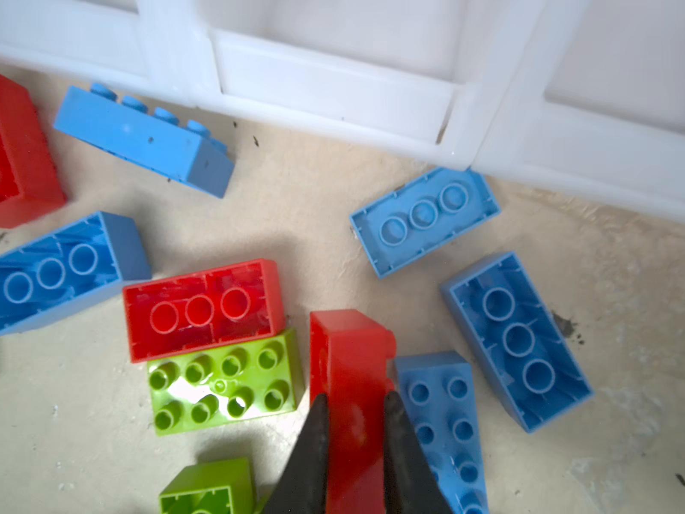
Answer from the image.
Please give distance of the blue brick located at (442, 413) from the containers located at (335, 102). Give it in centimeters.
approx 12.8 centimeters
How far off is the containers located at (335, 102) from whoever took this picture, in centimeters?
Roughly 11.2 centimeters from the viewpoint.
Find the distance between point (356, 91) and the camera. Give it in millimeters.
Depth: 109 millimeters.
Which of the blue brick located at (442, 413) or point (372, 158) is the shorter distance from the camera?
That would be the blue brick located at (442, 413).
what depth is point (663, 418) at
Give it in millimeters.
Its depth is about 133 millimeters.
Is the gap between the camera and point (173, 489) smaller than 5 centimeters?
No.
